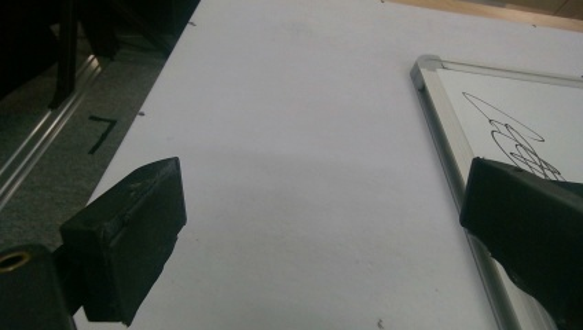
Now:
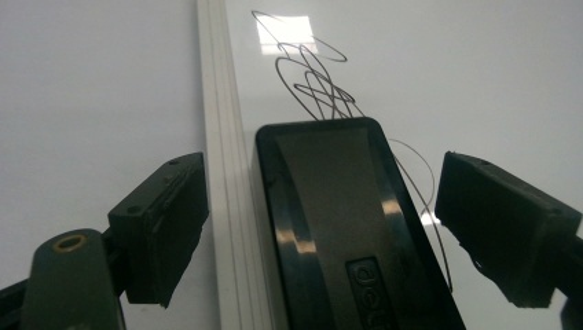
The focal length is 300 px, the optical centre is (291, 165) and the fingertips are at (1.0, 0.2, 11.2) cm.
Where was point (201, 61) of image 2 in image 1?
[443, 124]
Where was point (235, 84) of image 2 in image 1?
[469, 146]
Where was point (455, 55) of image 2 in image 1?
out of view
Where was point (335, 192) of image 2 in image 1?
out of view
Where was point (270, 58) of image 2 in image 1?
[486, 130]
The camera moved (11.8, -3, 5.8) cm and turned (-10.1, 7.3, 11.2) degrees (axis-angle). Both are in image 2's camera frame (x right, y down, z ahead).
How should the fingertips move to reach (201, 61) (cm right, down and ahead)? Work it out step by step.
In image 1: (443, 124)
Lens distortion: small
Corrected for the turn = (443, 124) rotated by (10.1, -7.3, -11.2) degrees = (388, 47)
Parallax in x = 388 - 201 = 187 px
Pixels from centre = 388 - 291 = 97 px
Depth = (focal length * move right - pixels from centre * move ahead) / parallax = (300 * 11.8 - 97 * 5.8) / 187 = (3540 - 562.6) / 187 = 2977.4 / 187 = 15.9 cm
Right of the camera = (x - centre x) * depth / focal length = (201 - 291) * 15.9 / 300 = -4.8 cm
Down from the camera = (y - centre y) * depth / focal length = (61 - 165) * 15.9 / 300 = -5.5 cm
From the fingertips = (right, down, depth) - fingertips = (-4.8, -5.5, 15.9) - (1.0, 0.2, 11.2) = (-5.8, -5.7, 4.7) cm
Between the fingers? no
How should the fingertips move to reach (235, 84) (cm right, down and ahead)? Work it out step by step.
In image 1: (469, 146)
Lens distortion: small
Corrected for the turn = (469, 146) rotated by (10.1, -7.3, -11.2) degrees = (414, 65)
Parallax in x = 414 - 235 = 179 px
Pixels from centre = 414 - 291 = 123 px
Depth = (focal length * move right - pixels from centre * move ahead) / parallax = (300 * 11.8 - 123 * 5.8) / 179 = (3540 - 713.4) / 179 = 2826.6 / 179 = 15.8 cm
Right of the camera = (x - centre x) * depth / focal length = (235 - 291) * 15.8 / 300 = -2.9 cm
Down from the camera = (y - centre y) * depth / focal length = (84 - 165) * 15.8 / 300 = -4.3 cm
From the fingertips = (right, down, depth) - fingertips = (-2.9, -4.3, 15.8) - (1.0, 0.2, 11.2) = (-3.9, -4.5, 4.6) cm
Between the fingers? no
